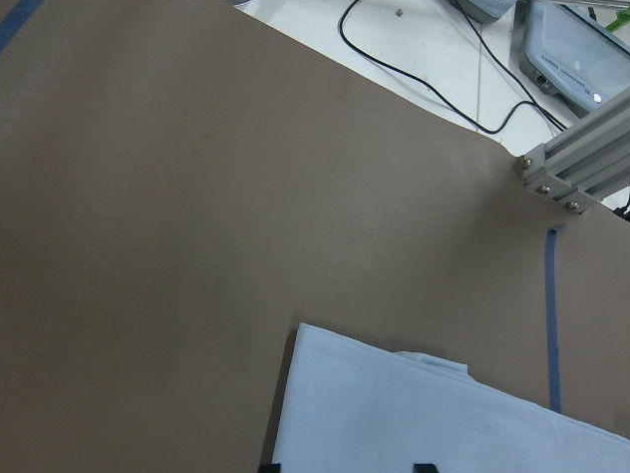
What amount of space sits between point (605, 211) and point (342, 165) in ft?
0.900

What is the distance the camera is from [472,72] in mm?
620

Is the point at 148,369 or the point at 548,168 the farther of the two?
the point at 548,168

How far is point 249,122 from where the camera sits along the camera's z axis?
0.301m

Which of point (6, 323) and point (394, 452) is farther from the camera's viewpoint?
point (394, 452)

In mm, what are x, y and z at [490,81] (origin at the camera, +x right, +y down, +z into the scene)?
(239, -211, 632)

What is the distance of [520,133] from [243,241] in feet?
1.596

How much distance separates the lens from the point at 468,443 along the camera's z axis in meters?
0.273

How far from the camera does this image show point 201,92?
0.295 m

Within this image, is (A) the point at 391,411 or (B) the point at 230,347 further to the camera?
(A) the point at 391,411

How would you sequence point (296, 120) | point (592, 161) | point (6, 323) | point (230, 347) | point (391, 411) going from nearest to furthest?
1. point (6, 323)
2. point (230, 347)
3. point (391, 411)
4. point (296, 120)
5. point (592, 161)

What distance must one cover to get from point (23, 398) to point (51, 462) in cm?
2.9

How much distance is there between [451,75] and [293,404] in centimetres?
50.1

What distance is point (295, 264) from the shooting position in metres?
0.274

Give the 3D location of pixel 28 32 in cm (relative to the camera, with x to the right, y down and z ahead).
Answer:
(-16.2, -11.6, 26.2)

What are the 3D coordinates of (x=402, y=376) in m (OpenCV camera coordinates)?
(0.051, 0.083, 0.273)

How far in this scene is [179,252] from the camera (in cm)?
24.8

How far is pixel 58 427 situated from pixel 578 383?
1.078 feet

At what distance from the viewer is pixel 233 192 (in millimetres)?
276

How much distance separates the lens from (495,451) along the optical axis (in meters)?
0.279

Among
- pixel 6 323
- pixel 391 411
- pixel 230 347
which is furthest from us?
pixel 391 411

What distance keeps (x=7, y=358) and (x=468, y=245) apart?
0.937 ft

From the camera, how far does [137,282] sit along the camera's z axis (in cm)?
23.3
